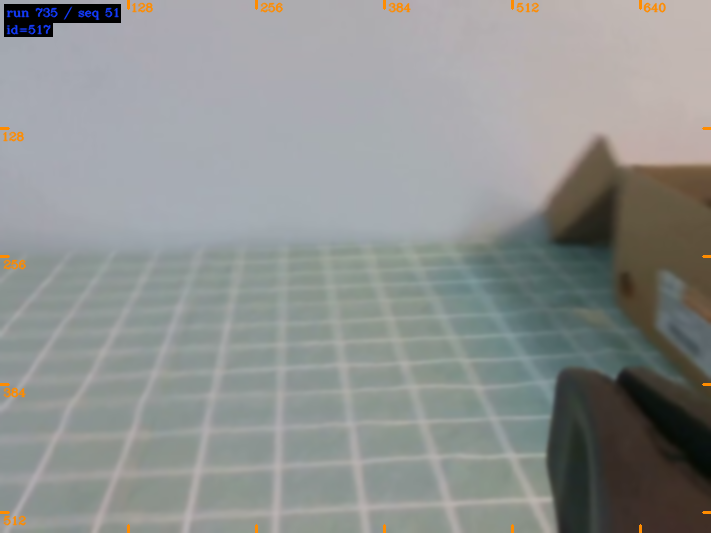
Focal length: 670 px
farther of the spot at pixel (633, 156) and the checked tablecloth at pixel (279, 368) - The spot at pixel (633, 156).
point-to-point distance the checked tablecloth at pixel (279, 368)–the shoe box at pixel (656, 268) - 11.6 inches.
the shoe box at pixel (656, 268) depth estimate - 20.2 inches.
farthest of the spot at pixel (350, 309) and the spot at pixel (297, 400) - The spot at pixel (350, 309).
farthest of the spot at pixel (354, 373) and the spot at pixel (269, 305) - The spot at pixel (269, 305).
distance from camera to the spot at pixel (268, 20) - 24.9 inches.
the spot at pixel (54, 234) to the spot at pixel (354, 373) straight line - 15.4 inches.
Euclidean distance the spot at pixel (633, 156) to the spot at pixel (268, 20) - 16.2 inches.
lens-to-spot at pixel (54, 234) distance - 27.5 inches.
